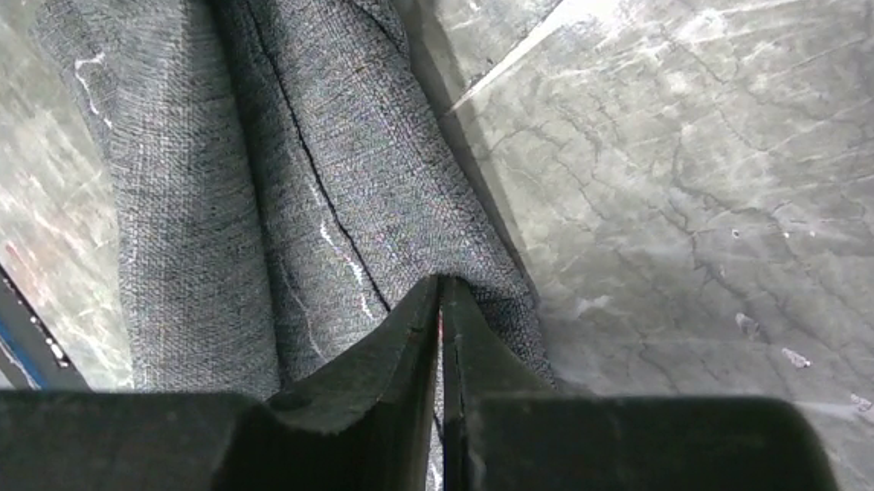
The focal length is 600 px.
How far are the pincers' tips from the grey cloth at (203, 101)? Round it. 7 cm
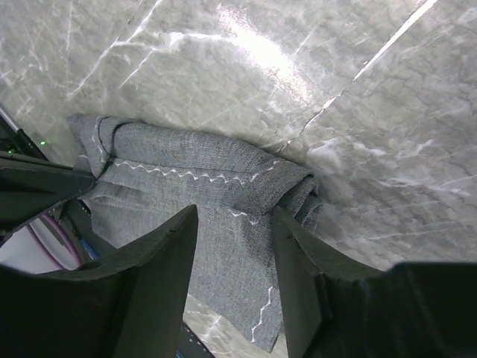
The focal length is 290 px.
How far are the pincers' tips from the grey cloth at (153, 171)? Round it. 14 cm
